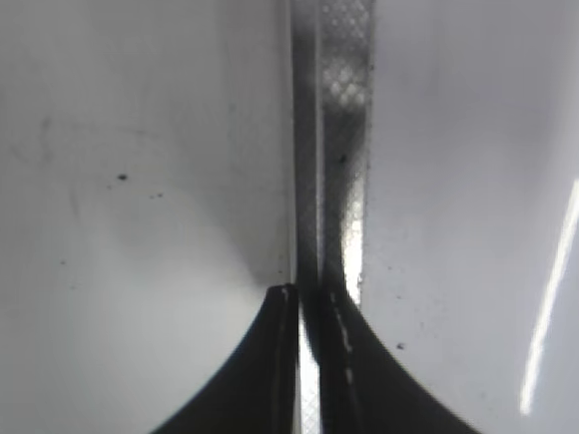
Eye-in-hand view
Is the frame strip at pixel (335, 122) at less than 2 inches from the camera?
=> no
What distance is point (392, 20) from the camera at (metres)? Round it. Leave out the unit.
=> 0.09
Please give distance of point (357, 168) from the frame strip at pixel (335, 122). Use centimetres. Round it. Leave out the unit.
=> 1
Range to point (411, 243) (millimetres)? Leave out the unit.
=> 116
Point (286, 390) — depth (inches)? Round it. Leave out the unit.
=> 3
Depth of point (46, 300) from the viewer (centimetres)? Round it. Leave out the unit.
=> 12
